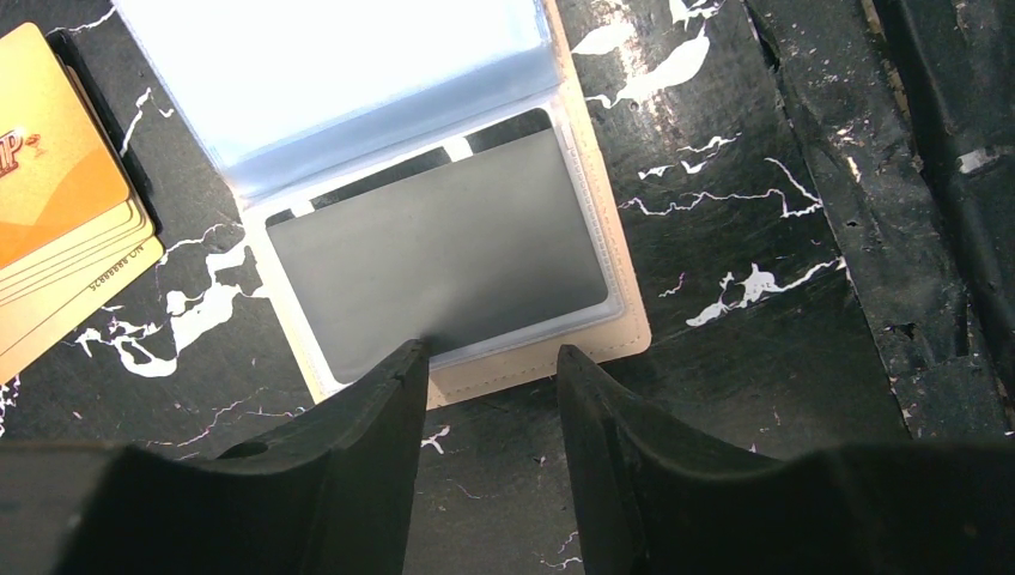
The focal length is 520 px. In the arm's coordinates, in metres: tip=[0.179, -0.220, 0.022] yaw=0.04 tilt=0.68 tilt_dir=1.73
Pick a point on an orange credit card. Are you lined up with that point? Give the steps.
Orange credit card: pixel (65, 185)
Spot straight below the gripper: (490, 353)
Offset right in the image ≈ -0.129 m
Offset up in the image ≈ 0.048 m
Image right, in the arm's axes = (cos(yaw), sin(yaw)) = (cos(0.04), sin(0.04)) = (0.999, 0.040)
Image up, in the arm's axes = (-sin(yaw), cos(yaw)) = (-0.040, 0.999)
Move = offset right × image right + offset up × image up = -0.129 × (0.999, 0.040) + 0.048 × (-0.040, 0.999) = (-0.131, 0.043) m
Goal = tip + move = (0.179, -0.220) + (-0.131, 0.043) = (0.048, -0.177) m
Length of the move = √((-0.131)² + 0.043²) = 0.138 m
Lined up (within 0.02 m)? 0.138 ≥ 0.02, so no
